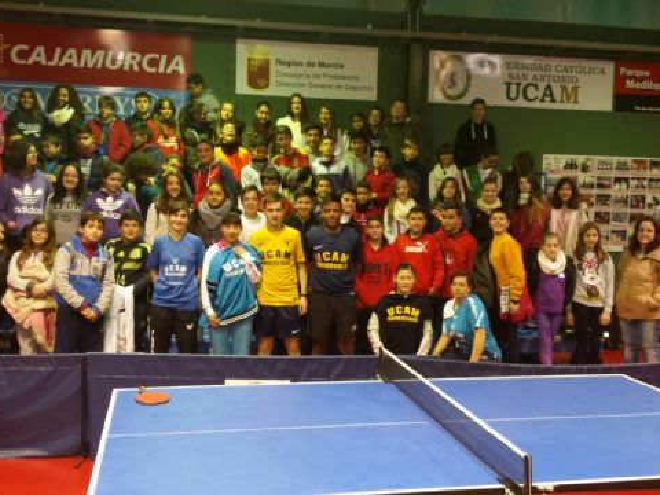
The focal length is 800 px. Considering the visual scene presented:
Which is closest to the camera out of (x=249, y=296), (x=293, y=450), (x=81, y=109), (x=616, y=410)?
(x=293, y=450)

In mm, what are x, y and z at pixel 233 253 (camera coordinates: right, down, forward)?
(-936, 60, 7711)

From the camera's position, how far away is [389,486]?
3599mm

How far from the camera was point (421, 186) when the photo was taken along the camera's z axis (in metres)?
11.1

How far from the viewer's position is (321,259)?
8227 mm

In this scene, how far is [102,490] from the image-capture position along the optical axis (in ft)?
11.5

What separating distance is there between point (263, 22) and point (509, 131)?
4573 mm

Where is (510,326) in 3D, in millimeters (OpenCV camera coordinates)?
(2034, 890, 9063)

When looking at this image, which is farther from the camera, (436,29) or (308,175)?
(436,29)

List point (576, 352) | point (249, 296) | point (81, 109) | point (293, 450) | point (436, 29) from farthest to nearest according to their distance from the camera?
1. point (436, 29)
2. point (81, 109)
3. point (576, 352)
4. point (249, 296)
5. point (293, 450)

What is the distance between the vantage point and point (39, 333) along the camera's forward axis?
7.63 metres

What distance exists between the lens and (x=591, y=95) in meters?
14.1

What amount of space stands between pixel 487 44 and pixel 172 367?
29.5 feet

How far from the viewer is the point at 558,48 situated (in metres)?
13.8

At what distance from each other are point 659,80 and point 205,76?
799 cm

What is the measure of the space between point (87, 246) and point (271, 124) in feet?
14.8

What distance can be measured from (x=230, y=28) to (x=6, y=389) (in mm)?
7550

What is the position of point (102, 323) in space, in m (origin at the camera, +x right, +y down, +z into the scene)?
(-2.18, 0.73, 7.61)

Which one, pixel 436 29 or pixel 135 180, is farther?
pixel 436 29

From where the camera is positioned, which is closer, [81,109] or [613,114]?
[81,109]

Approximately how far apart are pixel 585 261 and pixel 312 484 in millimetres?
6599

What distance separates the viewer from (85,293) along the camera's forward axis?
7.42 m

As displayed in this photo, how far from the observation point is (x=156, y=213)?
8702 mm
